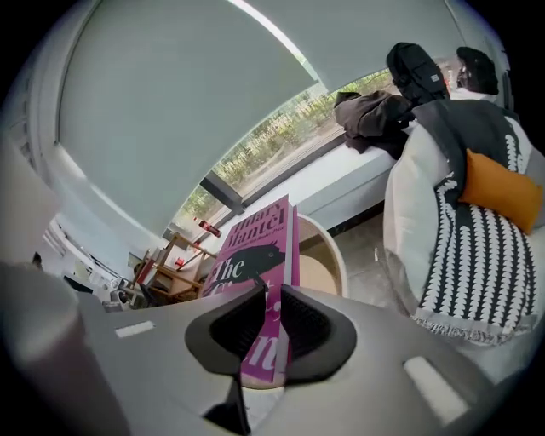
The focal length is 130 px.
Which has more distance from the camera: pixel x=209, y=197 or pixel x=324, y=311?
pixel x=209, y=197
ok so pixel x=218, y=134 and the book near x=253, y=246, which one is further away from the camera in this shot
pixel x=218, y=134
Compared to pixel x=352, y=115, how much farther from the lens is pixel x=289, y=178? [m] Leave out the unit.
0.380
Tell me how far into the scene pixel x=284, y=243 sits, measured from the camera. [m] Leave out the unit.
0.138
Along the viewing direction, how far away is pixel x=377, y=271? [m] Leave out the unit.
0.535
